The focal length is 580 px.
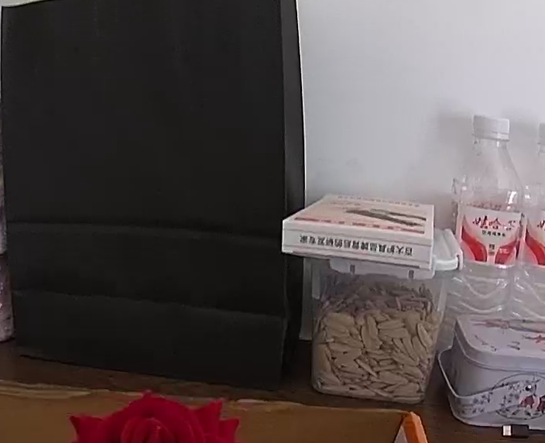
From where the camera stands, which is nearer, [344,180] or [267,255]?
[267,255]

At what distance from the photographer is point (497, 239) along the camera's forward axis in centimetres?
46.7

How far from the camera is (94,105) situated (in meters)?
0.450

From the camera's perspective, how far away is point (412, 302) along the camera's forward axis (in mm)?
431

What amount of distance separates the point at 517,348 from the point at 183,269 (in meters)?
0.272

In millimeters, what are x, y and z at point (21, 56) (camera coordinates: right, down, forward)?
(-207, -151, 452)

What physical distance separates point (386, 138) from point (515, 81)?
5.35 inches

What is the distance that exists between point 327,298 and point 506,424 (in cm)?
17.5

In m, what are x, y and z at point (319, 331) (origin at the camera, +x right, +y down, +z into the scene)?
(0.037, 0.084, 0.442)

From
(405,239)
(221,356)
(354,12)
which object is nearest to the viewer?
(405,239)

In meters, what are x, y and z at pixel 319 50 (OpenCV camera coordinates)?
(0.047, -0.157, 0.514)

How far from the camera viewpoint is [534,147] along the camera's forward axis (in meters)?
0.480

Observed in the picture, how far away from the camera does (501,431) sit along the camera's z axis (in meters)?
0.402

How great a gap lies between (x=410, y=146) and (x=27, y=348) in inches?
16.00

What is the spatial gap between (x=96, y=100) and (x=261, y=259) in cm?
18.5

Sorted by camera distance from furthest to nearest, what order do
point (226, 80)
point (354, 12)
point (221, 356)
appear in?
point (354, 12), point (221, 356), point (226, 80)

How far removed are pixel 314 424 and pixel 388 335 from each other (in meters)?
0.145

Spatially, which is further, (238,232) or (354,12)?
(354,12)

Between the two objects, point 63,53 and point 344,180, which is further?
point 344,180

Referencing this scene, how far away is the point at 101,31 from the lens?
0.440 m

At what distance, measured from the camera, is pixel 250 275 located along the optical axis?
44.5 centimetres

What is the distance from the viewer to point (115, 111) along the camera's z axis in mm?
447

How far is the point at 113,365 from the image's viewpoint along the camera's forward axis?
1.596 feet
